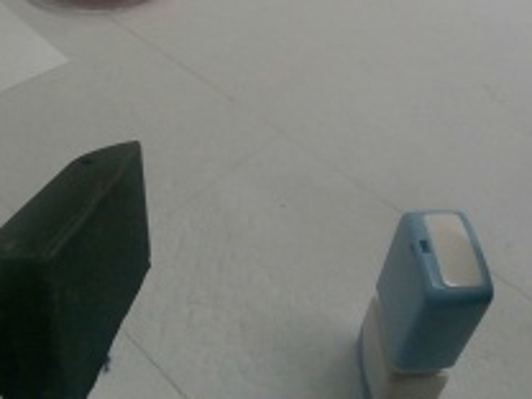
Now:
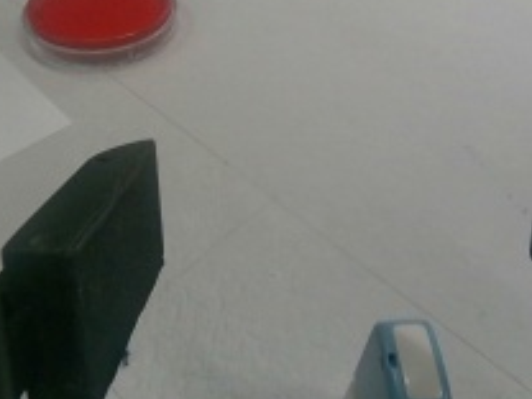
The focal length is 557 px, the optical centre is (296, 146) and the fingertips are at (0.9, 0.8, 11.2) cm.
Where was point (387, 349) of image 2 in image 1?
[417, 237]
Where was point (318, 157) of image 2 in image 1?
[329, 94]
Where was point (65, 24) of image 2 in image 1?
out of view
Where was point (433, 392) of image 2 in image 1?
[472, 279]
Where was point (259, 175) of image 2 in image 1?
[266, 111]
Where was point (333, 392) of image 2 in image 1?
[350, 320]
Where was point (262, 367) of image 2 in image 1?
[272, 295]
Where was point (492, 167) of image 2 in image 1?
[512, 104]
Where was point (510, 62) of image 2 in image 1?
[527, 10]
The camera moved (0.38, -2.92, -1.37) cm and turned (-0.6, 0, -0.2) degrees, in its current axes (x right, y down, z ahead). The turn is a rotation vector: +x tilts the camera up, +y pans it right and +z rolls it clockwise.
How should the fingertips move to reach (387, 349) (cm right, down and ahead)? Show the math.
Match in image 1: (417, 237)
Lens distortion: small
With the camera's turn undone = (417, 237) rotated by (0.6, 0, 0.2) degrees = (416, 231)
Disparity in y = 231 - 349 = -118 px
Pixels from centre = 231 - 146 = 85 px
Depth = (focal length * move down - pixels from centre * move ahead) / disparity = (557 * (-2.92) - 85 * (-1.37)) / (-118) = (-1626.44 - (-116.45)) / (-118) = -1509.99 / (-118) = 12.8 cm
Right of the camera = (x - centre x) * depth / focal length = (387 - 296) * 12.8 / 557 = 2.1 cm
Down from the camera = (y - centre y) * depth / focal length = (349 - 146) * 12.8 / 557 = 4.7 cm
Offset = (right, down, depth) - fingertips = (2.1, 4.7, 12.8) - (0.9, 0.8, 11.2) = (1.2, 3.9, 1.6) cm
Would closing now pinch that exact spot? no
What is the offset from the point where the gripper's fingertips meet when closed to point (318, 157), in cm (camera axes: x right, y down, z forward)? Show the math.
Match in image 1: (329, 94)
Lens distortion: small
With the camera's turn undone = (329, 94) rotated by (0.6, 0, 0.2) degrees = (329, 88)
Disparity in y = 88 - 157 = -69 px
Pixels from centre = 88 - 146 = -58 px
Depth = (focal length * move down - pixels from centre * move ahead) / disparity = (557 * (-2.92) - (-58) * (-1.37)) / (-69) = (-1626.44 - 79.46) / (-69) = -1705.9 / (-69) = 24.7 cm
Right of the camera = (x - centre x) * depth / focal length = (318 - 296) * 24.7 / 557 = 1.0 cm
Down from the camera = (y - centre y) * depth / focal length = (157 - 146) * 24.7 / 557 = 0.5 cm
Offset = (right, down, depth) - fingertips = (1.0, 0.5, 24.7) - (0.9, 0.8, 11.2) = (0.1, -0.3, 13.5) cm
Would closing now pinch that exact spot? no
